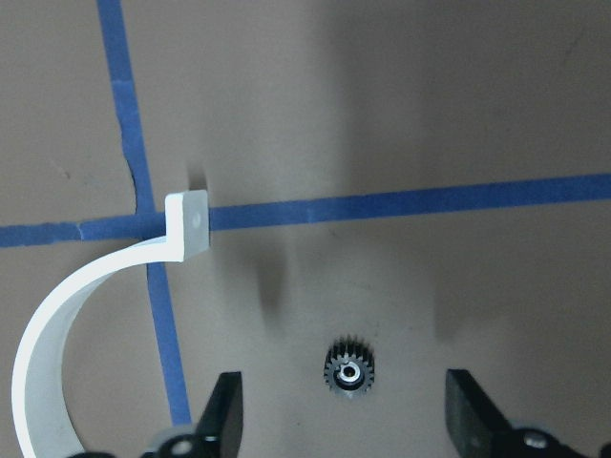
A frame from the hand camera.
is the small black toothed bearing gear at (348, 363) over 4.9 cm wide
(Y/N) N
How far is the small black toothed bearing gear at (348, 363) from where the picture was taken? 0.190 m
